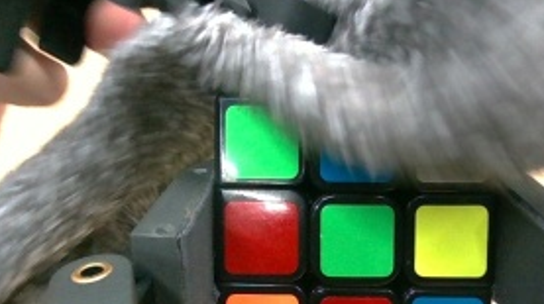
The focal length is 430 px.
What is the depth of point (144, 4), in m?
0.100
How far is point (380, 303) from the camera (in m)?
0.086
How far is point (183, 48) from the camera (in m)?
0.100
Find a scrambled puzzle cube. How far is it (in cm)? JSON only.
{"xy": [354, 267], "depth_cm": 8.5}
